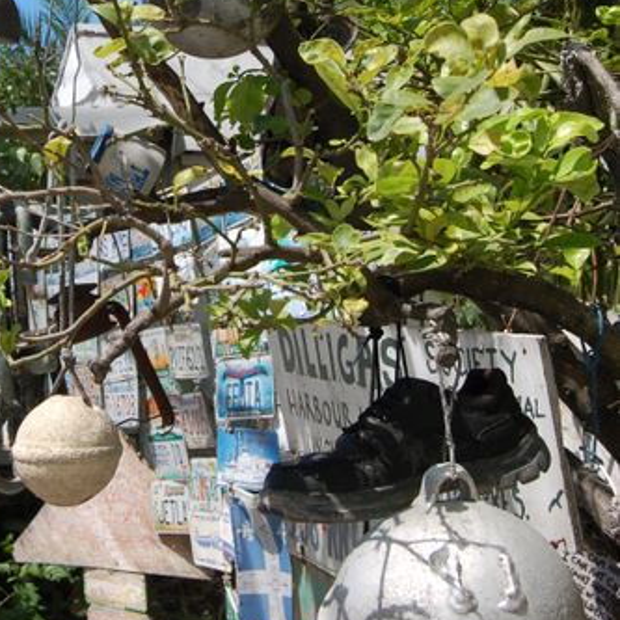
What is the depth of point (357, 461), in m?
2.152
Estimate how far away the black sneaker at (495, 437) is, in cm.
218.4
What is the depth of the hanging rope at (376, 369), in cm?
258.7
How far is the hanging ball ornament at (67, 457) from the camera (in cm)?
246.9
